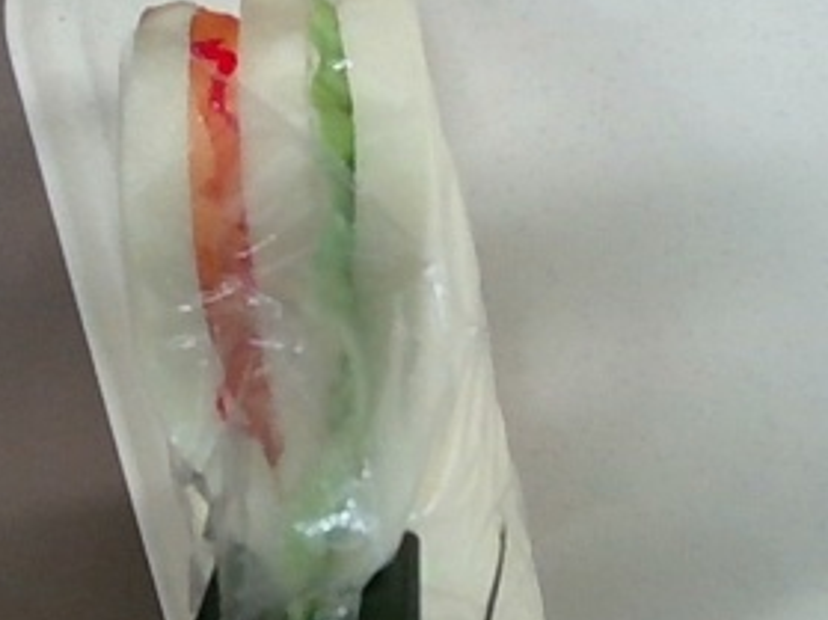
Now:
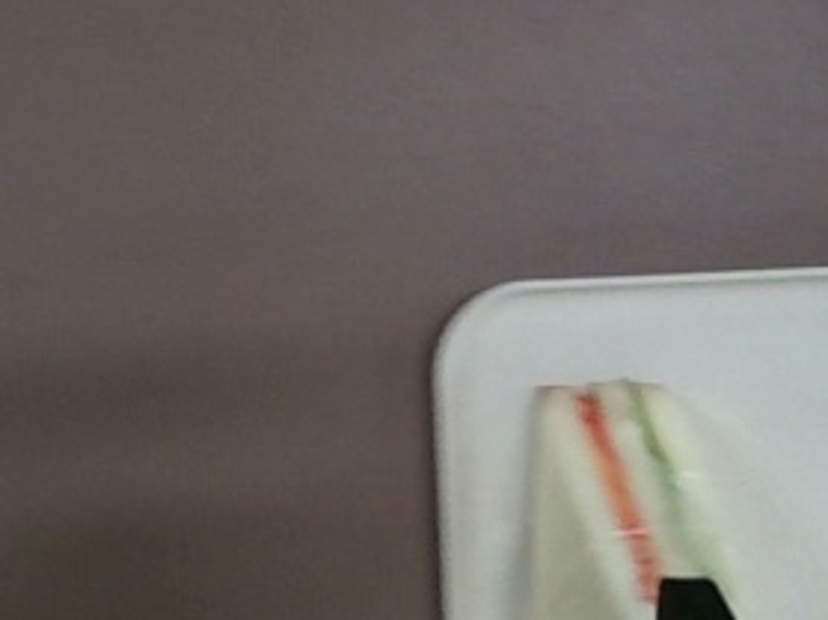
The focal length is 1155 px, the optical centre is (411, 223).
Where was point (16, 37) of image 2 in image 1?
out of view
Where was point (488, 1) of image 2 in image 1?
out of view
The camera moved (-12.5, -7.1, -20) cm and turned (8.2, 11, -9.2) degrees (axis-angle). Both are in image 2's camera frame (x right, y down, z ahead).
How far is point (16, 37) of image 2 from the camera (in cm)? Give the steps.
In image 1: out of view, so can't triangulate
Depth ≈ 41.5 cm
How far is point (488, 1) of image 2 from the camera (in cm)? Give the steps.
In image 1: out of view, so can't triangulate
Depth ≈ 42.0 cm
